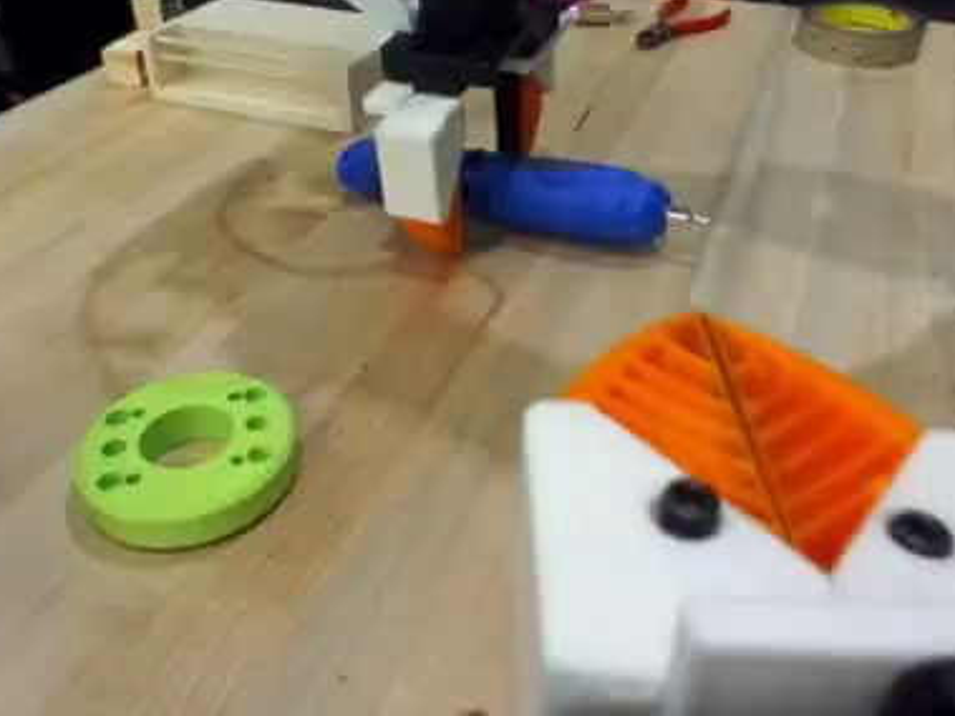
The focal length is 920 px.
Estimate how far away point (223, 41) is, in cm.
70.4
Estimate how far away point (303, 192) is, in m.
0.598
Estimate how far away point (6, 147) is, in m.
0.657
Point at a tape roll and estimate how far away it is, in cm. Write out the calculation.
Position in the image: (855, 34)
Edges: (800, 22), (921, 46)
Size in pixels = √((921 - 800)² + (46 - 22)²) = 123 px
Real size ≈ 10.1 cm
Depth = focal length × real size / size in pixels = 920 × 10.1 / 123 = 75.5 cm
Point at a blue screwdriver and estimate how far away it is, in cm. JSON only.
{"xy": [570, 200], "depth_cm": 51.7}
